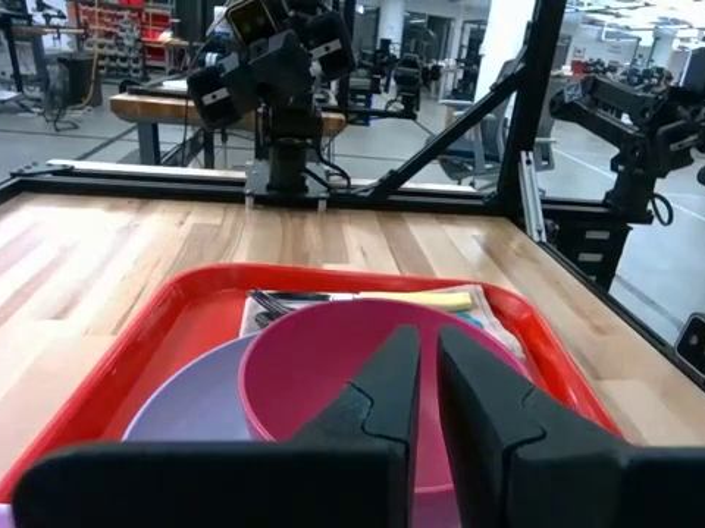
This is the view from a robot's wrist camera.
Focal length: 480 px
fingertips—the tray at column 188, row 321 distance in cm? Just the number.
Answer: 35.7
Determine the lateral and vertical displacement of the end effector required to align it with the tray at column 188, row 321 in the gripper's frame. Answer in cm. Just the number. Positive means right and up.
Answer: (-18.6, -13.0)
